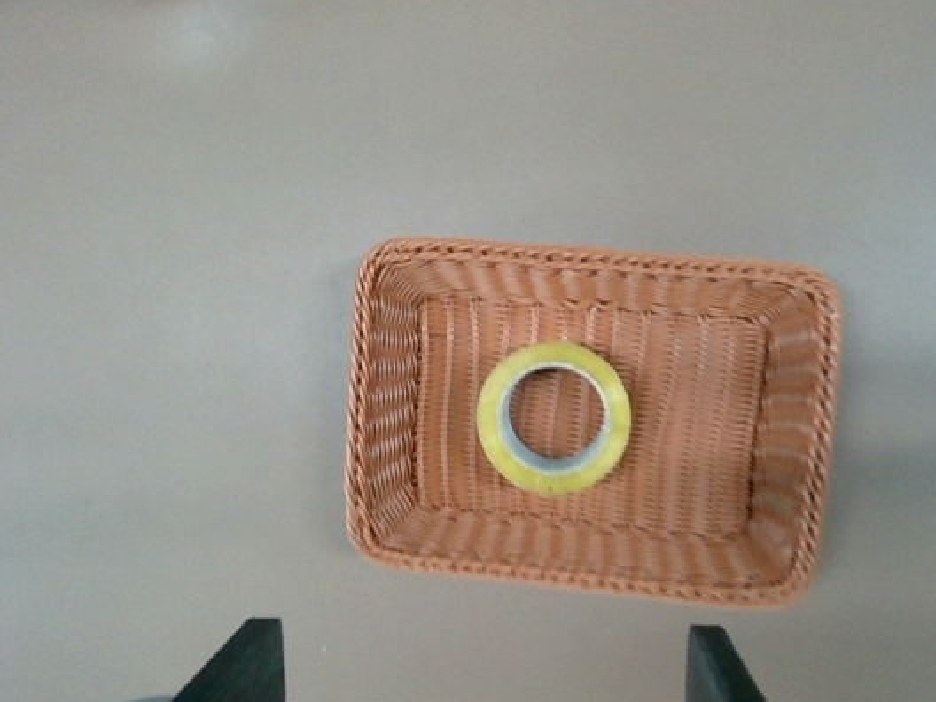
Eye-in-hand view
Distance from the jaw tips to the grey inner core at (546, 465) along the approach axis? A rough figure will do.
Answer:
36 centimeters
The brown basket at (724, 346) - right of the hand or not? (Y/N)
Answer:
Y
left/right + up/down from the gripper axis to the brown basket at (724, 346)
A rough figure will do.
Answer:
right by 16 centimeters, then up by 7 centimeters
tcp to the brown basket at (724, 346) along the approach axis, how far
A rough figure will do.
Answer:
38 centimeters
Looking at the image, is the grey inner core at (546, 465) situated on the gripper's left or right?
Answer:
right
